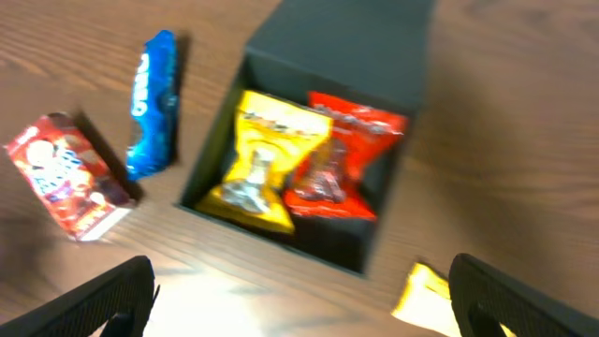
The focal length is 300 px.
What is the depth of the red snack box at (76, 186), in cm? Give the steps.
Real size ≈ 14.6 cm
Endpoints: (31, 126), (108, 228)
Apparent size = √((108 − 31)² + (228 − 126)²) = 128 px
Distance = focal length × real size ÷ apparent size = 300 × 14.6 ÷ 128 = 34.2 cm
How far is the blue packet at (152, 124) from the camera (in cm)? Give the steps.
Real size ≈ 17.8 cm
Endpoints: (148, 175), (160, 32)
Apparent size = √((160 − 148)² + (175 − 32)²) = 144 px
Distance = focal length × real size ÷ apparent size = 300 × 17.8 ÷ 144 = 37.1 cm
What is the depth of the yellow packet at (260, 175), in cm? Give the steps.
Real size ≈ 14.2 cm
Endpoints: (243, 223), (288, 103)
Apparent size = √((288 − 243)² + (223 − 103)²) = 128 px
Distance = focal length × real size ÷ apparent size = 300 × 14.2 ÷ 128 = 33.3 cm
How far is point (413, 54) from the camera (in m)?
0.38
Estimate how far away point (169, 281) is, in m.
0.35
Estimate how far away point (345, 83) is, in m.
0.32
